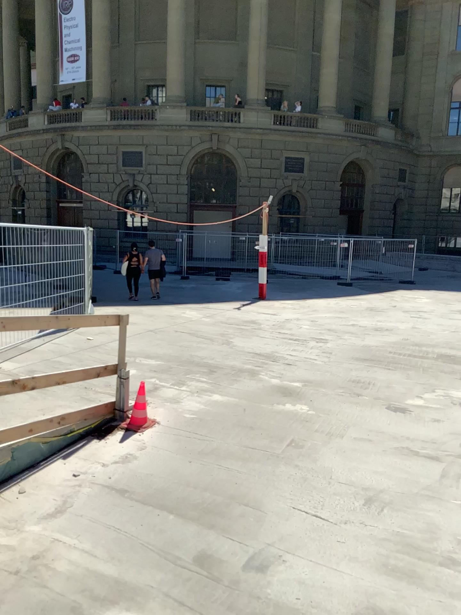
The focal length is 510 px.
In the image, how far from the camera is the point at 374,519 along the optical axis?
379cm

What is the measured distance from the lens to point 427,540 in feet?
11.7

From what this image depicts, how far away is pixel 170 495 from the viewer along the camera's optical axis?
4066 millimetres

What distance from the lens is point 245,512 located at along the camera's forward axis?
152 inches

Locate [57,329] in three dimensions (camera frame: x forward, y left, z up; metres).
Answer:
(4.54, 1.55, -0.21)

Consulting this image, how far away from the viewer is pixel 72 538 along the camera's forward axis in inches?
140

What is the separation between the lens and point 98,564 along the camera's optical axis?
10.7ft

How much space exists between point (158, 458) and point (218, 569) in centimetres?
157

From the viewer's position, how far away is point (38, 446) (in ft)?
15.0

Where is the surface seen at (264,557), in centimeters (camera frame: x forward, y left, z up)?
(335, -21, -165)

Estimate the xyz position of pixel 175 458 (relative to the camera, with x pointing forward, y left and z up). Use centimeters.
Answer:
(464, 51, -139)

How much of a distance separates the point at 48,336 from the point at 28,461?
1.11 metres

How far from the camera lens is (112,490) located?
419 centimetres

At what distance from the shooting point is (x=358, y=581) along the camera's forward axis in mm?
3152
